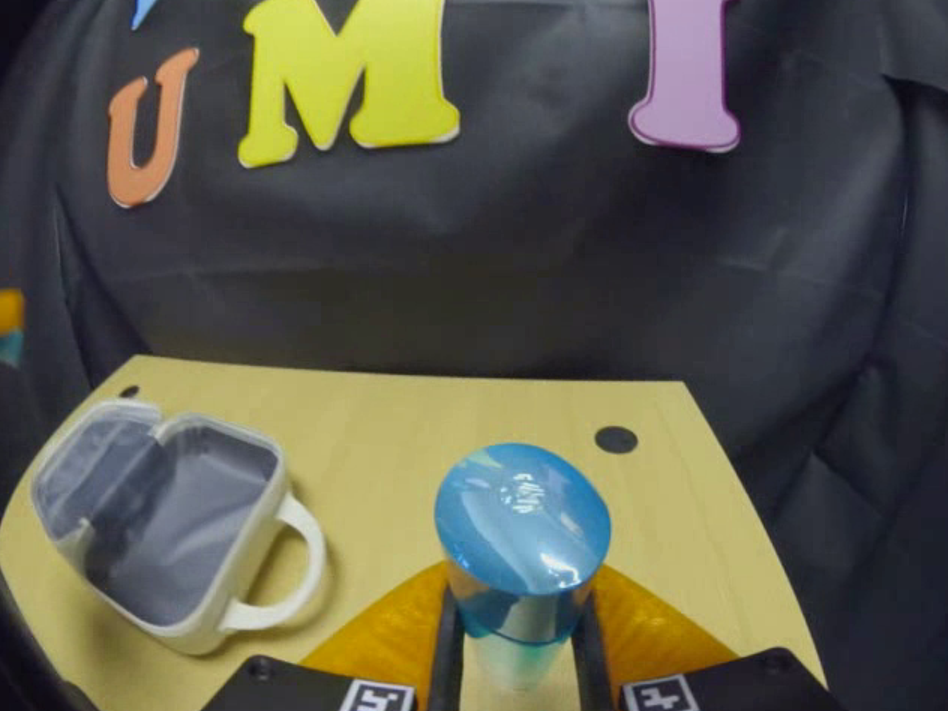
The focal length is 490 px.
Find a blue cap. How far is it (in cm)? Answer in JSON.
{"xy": [522, 522], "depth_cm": 9.1}
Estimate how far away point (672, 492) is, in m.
0.561
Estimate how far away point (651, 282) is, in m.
0.703
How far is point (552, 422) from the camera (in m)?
0.685
